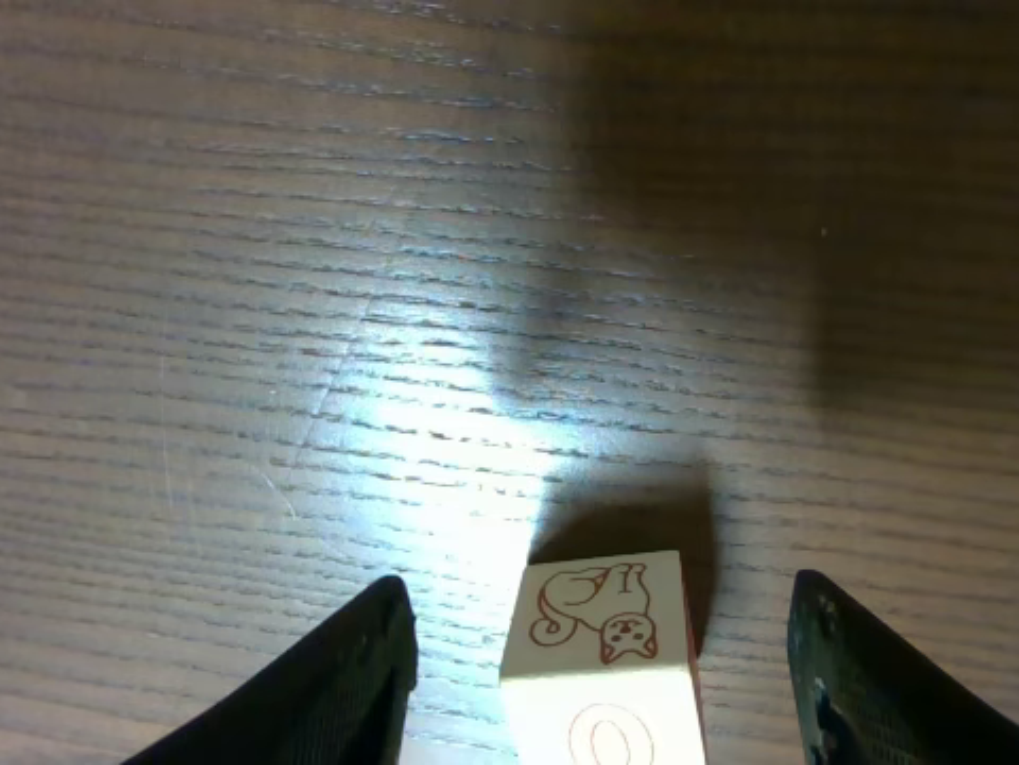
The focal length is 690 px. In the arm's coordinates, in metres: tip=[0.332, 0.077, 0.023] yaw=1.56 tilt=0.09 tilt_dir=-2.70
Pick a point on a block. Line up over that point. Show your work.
Block: pixel (597, 668)
Spot straight below the gripper: (596, 504)
Error right in the picture ≈ 0.001 m
Error up in the picture ≈ -0.011 m
Picture right, in the arm's axes = (cos(yaw), sin(yaw)) = (cos(1.56), sin(1.56)) = (0.011, 1.000)
Picture up, in the arm's axes = (-sin(yaw), cos(yaw)) = (-1.000, 0.011)
Move = error right × picture right + error up × picture up = 0.001 × (0.011, 1.000) + (-0.011) × (-1.000, 0.011) = (0.011, 0.001) m
Target = tip + move = (0.332, 0.077) + (0.011, 0.001) = (0.343, 0.078) m
Length of the move = √(0.011² + 0.001²) = 0.011 m
Lined up already (within 0.02 m)? 0.011 < 0.02, so yes
